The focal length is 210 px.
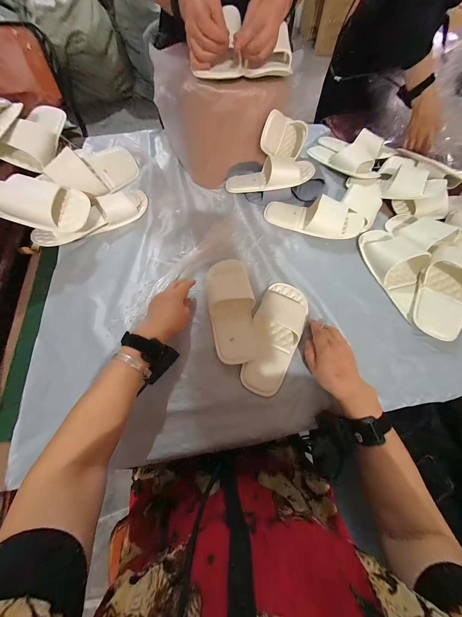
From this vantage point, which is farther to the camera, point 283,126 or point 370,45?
point 370,45

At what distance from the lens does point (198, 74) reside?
449 mm

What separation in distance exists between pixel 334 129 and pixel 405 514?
1.16 meters

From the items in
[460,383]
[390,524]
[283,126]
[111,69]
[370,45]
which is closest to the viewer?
[390,524]

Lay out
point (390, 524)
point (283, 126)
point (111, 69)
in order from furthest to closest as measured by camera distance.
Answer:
point (111, 69)
point (283, 126)
point (390, 524)

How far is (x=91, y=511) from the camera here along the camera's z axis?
0.727 feet

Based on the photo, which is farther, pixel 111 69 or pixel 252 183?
pixel 111 69

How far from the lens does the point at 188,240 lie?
0.53m

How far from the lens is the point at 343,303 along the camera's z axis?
0.48 m

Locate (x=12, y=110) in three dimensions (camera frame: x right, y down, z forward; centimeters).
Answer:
(-52.6, -47.5, 51.1)

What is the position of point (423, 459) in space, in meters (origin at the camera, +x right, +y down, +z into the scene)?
(0.541, 0.424, 0.597)

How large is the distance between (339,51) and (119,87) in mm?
1989

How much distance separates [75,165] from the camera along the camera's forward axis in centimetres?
51.0

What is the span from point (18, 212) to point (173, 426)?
1.705ft

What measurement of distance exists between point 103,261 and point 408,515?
2.259 ft

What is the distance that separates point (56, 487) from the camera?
20.8 cm

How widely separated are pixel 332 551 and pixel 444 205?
0.78m

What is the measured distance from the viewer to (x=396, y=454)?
297mm

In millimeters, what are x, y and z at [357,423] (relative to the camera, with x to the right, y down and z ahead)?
(196, 178, 329)

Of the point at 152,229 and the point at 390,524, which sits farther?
the point at 152,229

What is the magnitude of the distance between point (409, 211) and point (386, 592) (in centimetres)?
77.8

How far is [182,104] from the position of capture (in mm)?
477

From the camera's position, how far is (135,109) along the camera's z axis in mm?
2000
